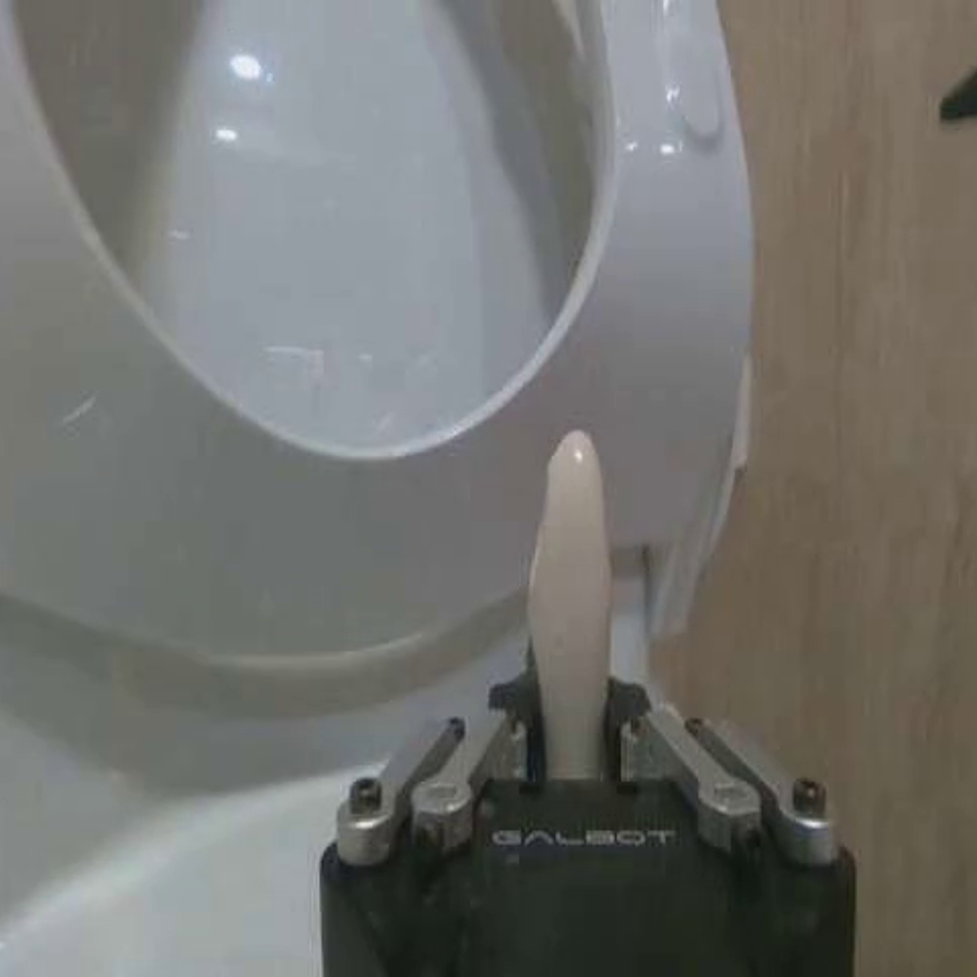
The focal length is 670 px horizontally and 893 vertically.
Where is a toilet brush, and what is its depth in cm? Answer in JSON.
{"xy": [568, 591], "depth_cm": 16.2}
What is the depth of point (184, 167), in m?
0.281
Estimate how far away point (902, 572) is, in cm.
57.6
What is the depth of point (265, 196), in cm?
29.8
